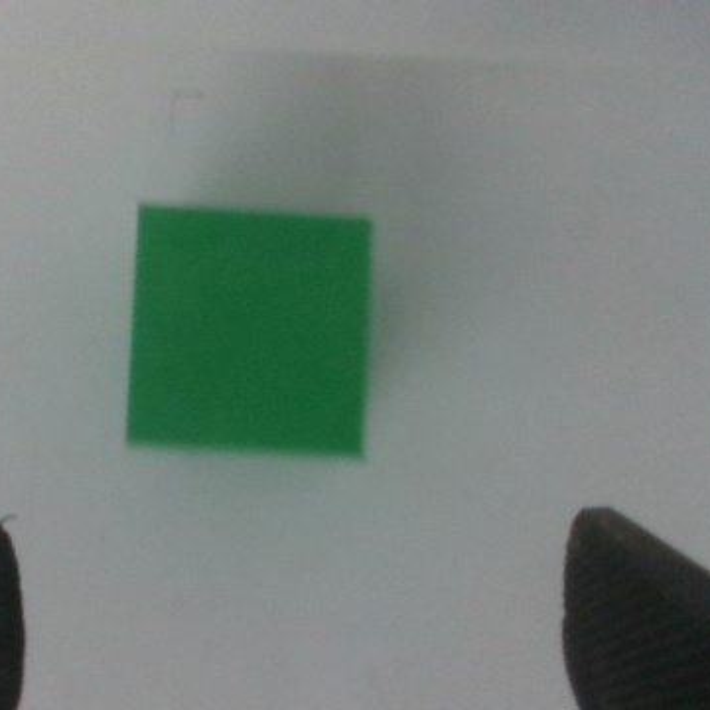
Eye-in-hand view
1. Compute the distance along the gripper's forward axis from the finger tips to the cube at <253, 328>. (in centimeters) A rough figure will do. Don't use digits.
seven centimetres
